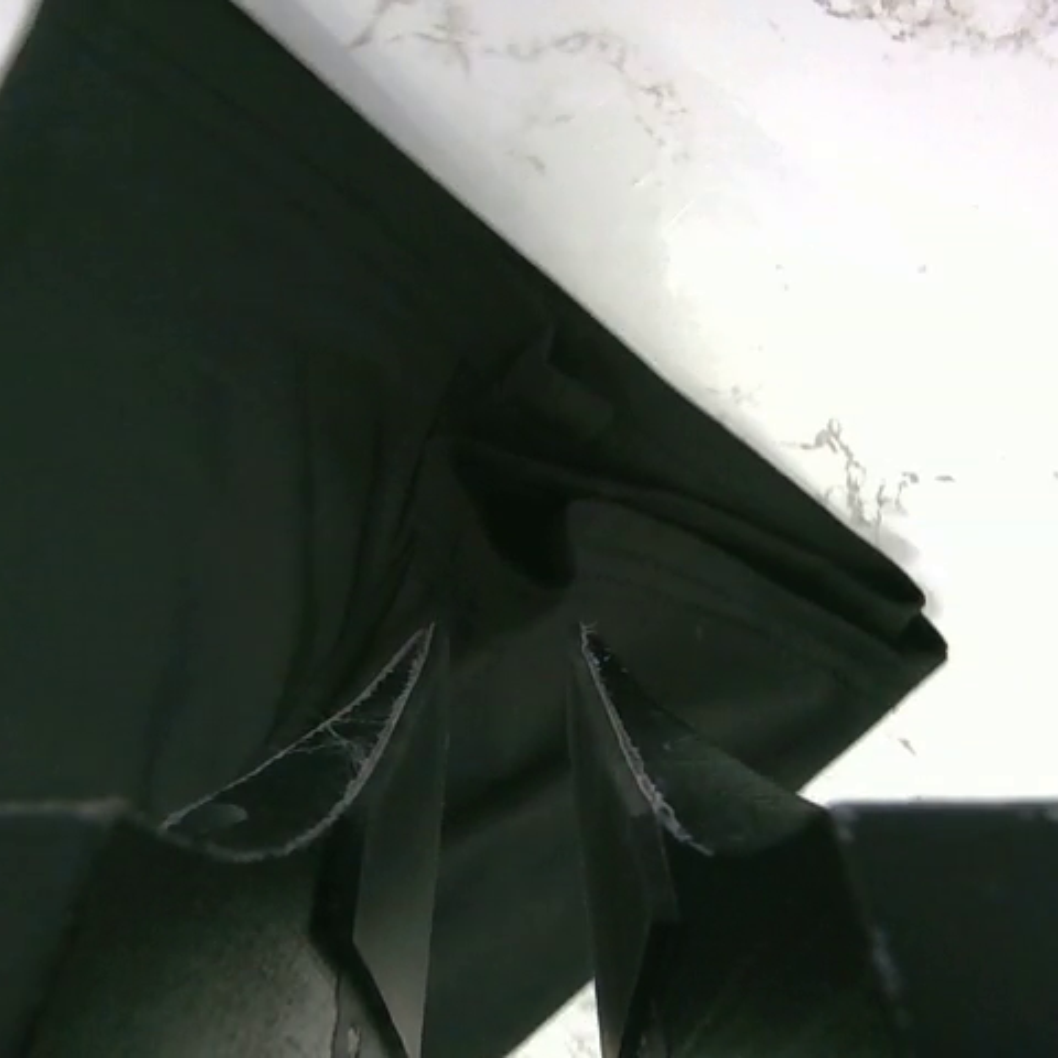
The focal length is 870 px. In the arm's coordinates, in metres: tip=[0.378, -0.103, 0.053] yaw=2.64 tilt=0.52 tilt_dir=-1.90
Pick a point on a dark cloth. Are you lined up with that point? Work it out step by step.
Dark cloth: at (219, 413)
Going straight down, the gripper lands at: (519, 581)
Error right in the picture ≈ -0.061 m
Error up in the picture ≈ 0.034 m
Picture right, in the arm's axes = (cos(yaw), sin(yaw)) = (cos(2.64), sin(2.64)) = (-0.877, 0.481)
Picture up, in the arm's axes = (-sin(yaw), cos(yaw)) = (-0.481, -0.877)
Move = error right · picture right + error up · picture up = -0.061 · (-0.877, 0.481) + 0.034 · (-0.481, -0.877) = (0.037, -0.059) m
Target = tip + move = (0.378, -0.103) + (0.037, -0.059) = (0.415, -0.162) m
Length of the move = √(0.037² + (-0.059)²) = 0.070 m
Lined up (within 0.02 m)? 0.070 ≥ 0.02, so no
